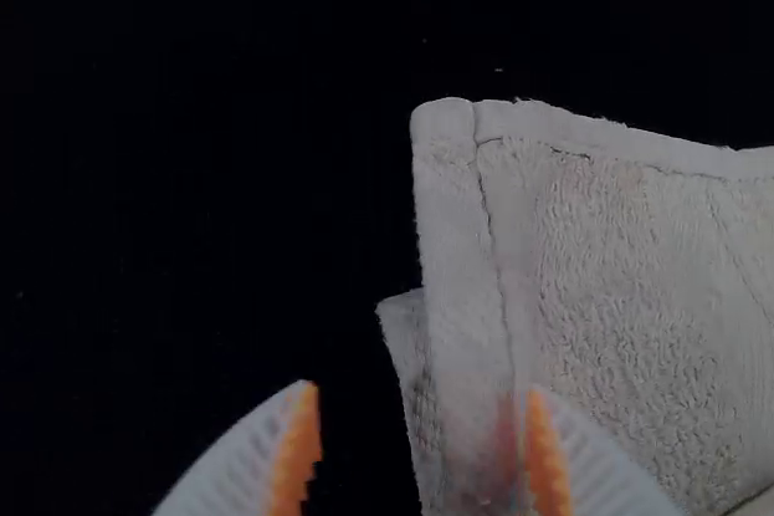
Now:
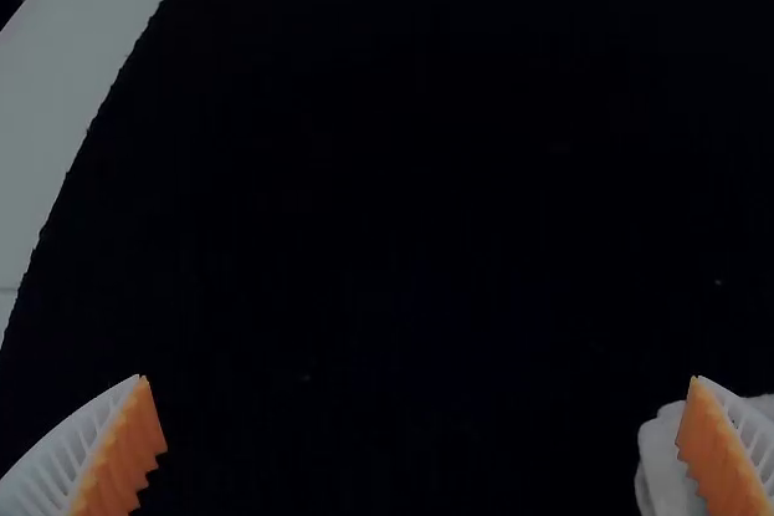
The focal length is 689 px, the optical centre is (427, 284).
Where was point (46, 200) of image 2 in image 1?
out of view
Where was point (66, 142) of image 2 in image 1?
out of view
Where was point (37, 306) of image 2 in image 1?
out of view
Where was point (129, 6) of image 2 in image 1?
out of view
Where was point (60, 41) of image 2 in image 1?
out of view
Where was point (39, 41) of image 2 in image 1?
out of view
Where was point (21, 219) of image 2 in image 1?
out of view
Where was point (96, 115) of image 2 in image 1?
out of view
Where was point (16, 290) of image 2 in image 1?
out of view
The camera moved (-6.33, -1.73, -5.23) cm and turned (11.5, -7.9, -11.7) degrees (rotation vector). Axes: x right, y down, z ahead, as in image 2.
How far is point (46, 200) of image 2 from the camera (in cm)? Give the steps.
Match in image 1: out of view, so can't triangulate
Depth ≈ 31.6 cm
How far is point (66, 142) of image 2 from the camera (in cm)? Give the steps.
Match in image 1: out of view, so can't triangulate
Depth ≈ 34.5 cm
